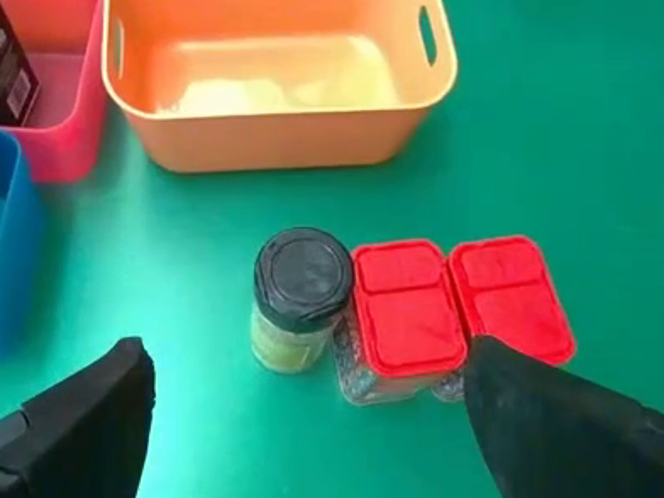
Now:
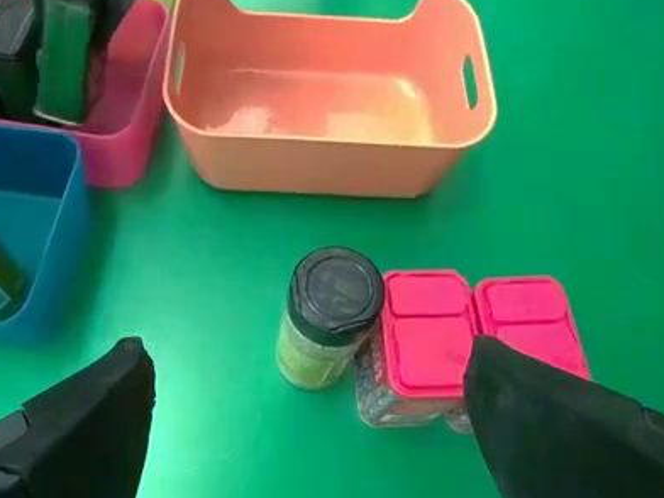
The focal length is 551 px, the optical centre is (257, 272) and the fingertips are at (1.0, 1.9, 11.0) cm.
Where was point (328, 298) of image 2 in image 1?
[296, 285]
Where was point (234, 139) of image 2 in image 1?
[186, 120]
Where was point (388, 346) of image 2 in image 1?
[364, 325]
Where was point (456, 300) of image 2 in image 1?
[430, 270]
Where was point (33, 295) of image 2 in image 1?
out of view
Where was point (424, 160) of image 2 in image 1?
[388, 123]
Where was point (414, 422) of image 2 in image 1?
[397, 397]
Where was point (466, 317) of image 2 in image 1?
[442, 287]
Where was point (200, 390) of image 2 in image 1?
[176, 384]
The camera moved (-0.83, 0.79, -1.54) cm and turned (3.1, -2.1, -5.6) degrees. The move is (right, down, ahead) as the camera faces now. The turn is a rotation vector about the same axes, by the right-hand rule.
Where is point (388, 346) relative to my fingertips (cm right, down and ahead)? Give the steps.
In image 1: (364, 325)
Lens distortion: small
Corrected for the turn = (364, 325) rotated by (-3.1, 2.1, 5.6) degrees = (379, 367)
Shift in y = 367 - 346 = 21 px
Pixels from centre = 367 - 272 = 95 px
Depth = (focal length * move down - pixels from centre * move ahead) / shift = (551 * 0.79 - 95 * (-1.54)) / 21 = (435.29 - (-146.3)) / 21 = 581.59 / 21 = 27.7 cm
Right of the camera = (x - centre x) * depth / focal length = (388 - 257) * 27.7 / 551 = 6.6 cm
Down from the camera = (y - centre y) * depth / focal length = (346 - 272) * 27.7 / 551 = 3.7 cm
Offset = (right, down, depth) - fingertips = (6.6, 3.7, 27.7) - (1.0, 1.9, 11.0) = (5.6, 1.8, 16.7) cm
Between the fingers? no
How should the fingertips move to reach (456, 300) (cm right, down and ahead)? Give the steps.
In image 1: (430, 270)
Lens distortion: small
Corrected for the turn = (430, 270) rotated by (-3.1, 2.1, 5.6) degrees = (451, 318)
Shift in y = 318 - 300 = 18 px
Pixels from centre = 318 - 272 = 46 px
Depth = (focal length * move down - pixels from centre * move ahead) / shift = (551 * 0.79 - 46 * (-1.54)) / 18 = (435.29 - (-70.84)) / 18 = 506.13 / 18 = 28.1 cm
Right of the camera = (x - centre x) * depth / focal length = (456 - 257) * 28.1 / 551 = 10.1 cm
Down from the camera = (y - centre y) * depth / focal length = (300 - 272) * 28.1 / 551 = 1.4 cm
Offset = (right, down, depth) - fingertips = (10.1, 1.4, 28.1) - (1.0, 1.9, 11.0) = (9.1, -0.5, 17.1) cm
Between the fingers? no
